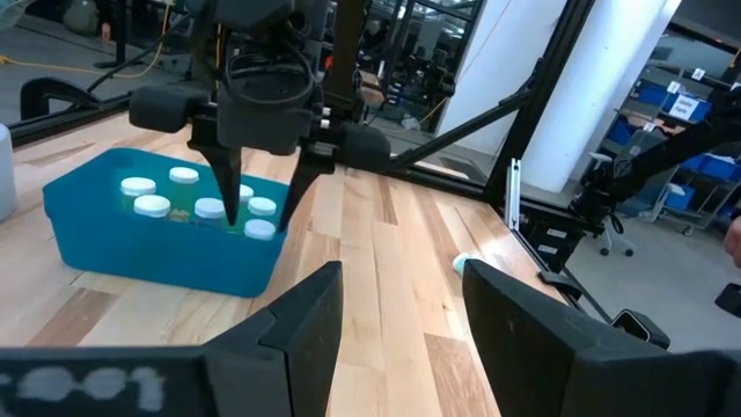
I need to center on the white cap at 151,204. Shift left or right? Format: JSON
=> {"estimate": "left"}
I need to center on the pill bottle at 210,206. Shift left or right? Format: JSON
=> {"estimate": "left"}
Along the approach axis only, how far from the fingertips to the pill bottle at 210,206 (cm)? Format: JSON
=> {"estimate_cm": 22.3}
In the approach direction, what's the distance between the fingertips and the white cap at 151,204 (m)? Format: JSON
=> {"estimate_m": 0.200}
